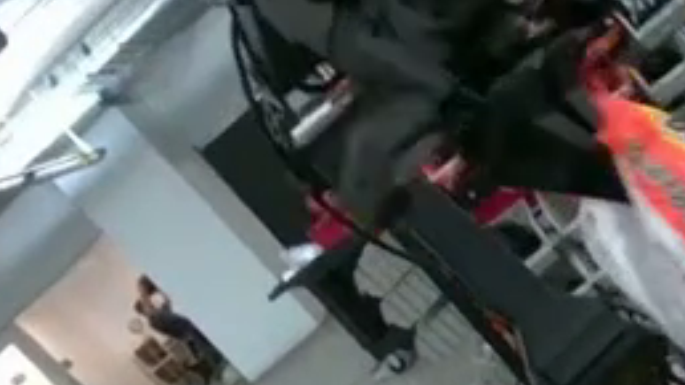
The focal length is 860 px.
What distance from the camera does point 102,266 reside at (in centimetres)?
528.1

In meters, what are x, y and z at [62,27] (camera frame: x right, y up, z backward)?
(-1.320, 0.767, -4.484)

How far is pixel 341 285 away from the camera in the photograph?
3.793m

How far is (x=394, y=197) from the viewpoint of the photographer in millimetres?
356

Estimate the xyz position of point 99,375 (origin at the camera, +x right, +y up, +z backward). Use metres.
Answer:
(-1.436, -1.110, -5.273)

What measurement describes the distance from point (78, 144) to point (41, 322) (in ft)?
3.501

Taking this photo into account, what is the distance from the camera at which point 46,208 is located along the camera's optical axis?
526.7 centimetres

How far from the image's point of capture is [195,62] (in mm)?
5294

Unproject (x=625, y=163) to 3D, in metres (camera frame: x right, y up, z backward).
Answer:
(0.116, 0.012, -0.343)

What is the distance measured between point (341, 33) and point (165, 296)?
5.048m

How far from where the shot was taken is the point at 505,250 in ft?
1.973

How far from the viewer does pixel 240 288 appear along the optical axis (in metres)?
5.307

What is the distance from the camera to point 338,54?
411mm

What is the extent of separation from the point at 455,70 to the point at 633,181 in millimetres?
91

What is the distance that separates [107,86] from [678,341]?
5209 mm

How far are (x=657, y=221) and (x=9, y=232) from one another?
17.528 feet

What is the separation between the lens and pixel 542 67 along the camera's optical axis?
380mm

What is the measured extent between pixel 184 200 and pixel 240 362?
1027 millimetres
